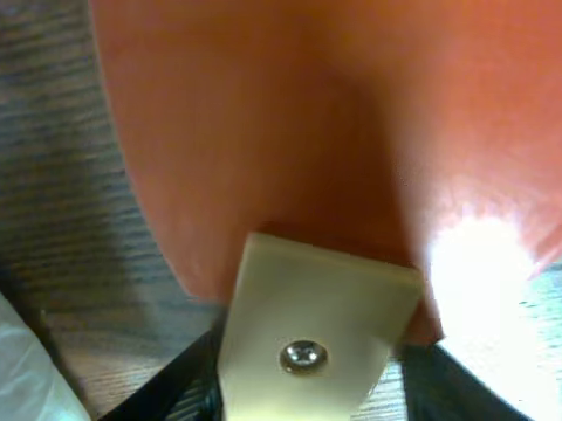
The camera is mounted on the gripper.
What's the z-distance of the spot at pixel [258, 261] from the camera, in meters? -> The depth is 0.071m.
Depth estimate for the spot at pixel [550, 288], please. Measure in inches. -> 3.4in.
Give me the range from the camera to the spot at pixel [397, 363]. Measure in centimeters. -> Approximately 9.7cm.
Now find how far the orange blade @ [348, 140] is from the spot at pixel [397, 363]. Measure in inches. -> It's about 2.4in.
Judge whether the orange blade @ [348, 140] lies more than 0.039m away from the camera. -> yes
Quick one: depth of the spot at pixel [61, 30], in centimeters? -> Close to 7.1cm.
